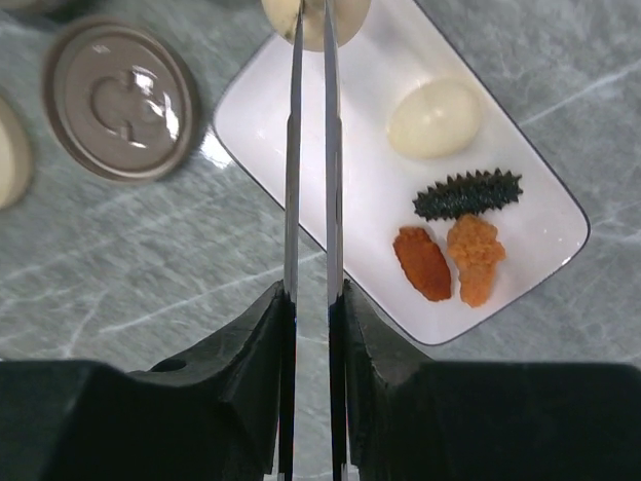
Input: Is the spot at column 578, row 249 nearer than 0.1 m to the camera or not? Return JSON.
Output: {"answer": false}
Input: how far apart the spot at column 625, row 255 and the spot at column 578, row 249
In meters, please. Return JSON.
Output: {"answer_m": 0.062}
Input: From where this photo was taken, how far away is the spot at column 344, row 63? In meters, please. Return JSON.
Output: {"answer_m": 0.275}
